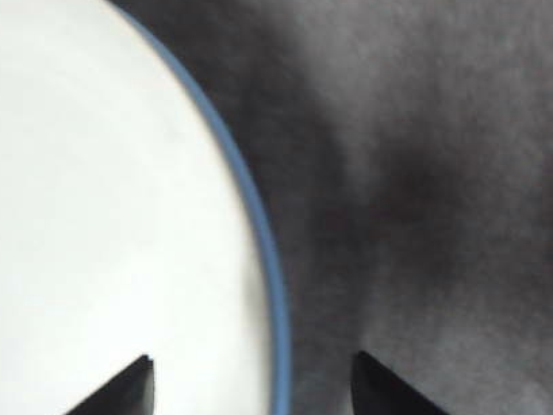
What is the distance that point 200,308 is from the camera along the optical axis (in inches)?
6.04

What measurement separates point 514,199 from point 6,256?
0.142m

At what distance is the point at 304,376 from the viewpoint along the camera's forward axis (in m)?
0.157

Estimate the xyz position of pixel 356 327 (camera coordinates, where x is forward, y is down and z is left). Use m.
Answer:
(0.152, 0.030, -0.020)

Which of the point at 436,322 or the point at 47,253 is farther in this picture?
the point at 47,253

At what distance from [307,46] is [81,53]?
5.8 cm

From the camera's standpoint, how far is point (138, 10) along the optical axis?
0.176 metres

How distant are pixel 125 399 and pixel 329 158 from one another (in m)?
0.081

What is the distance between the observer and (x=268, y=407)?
0.429ft

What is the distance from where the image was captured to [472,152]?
0.144m

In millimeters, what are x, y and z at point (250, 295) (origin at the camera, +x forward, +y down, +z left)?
(137, 20, 6)

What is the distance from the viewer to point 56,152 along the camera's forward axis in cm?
17.2

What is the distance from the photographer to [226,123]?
0.543ft

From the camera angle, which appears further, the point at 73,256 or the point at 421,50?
the point at 73,256

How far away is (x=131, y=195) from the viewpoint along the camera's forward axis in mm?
162

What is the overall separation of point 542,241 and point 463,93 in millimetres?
38

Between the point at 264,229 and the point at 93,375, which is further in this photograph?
the point at 93,375

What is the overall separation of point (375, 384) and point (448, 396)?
4.8 centimetres

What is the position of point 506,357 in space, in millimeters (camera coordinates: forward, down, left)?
(141, 34, -52)

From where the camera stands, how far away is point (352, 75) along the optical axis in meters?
0.154
